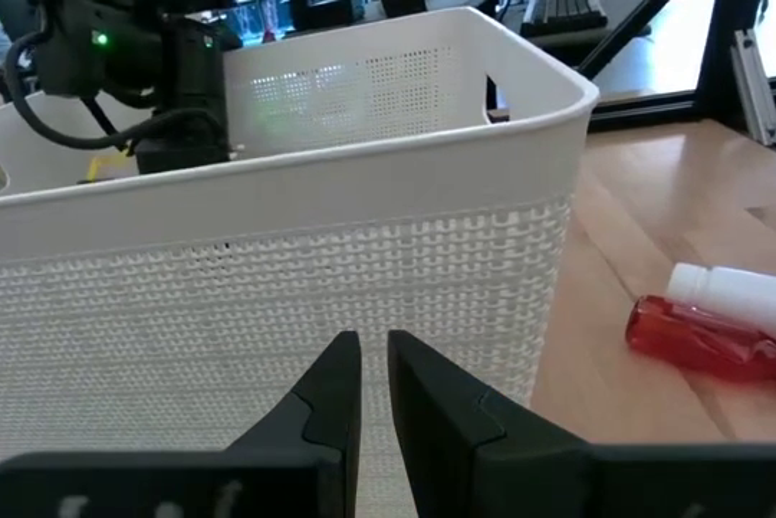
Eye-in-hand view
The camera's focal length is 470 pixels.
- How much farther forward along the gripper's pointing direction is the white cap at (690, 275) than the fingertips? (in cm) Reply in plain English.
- The gripper's remaining advance to be level with the white cap at (690, 275) is 20.0 cm.
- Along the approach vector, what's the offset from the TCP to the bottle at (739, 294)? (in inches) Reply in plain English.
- Projected onto the approach axis, the distance from the fingertips to the bottle at (739, 294) comes to 7.0 in.
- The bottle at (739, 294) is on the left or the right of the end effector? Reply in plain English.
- The lateral correction needed for the bottle at (739, 294) is to the right.
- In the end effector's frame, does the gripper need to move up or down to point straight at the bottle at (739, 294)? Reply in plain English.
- For pointing at the bottle at (739, 294), the required vertical shift in the end effector's frame is down.
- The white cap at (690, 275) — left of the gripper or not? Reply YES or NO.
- NO.
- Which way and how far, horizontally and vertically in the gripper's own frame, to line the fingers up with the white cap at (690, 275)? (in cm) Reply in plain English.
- Aligning the claw with the white cap at (690, 275) in gripper coordinates takes 24.1 cm right and 6.0 cm down.
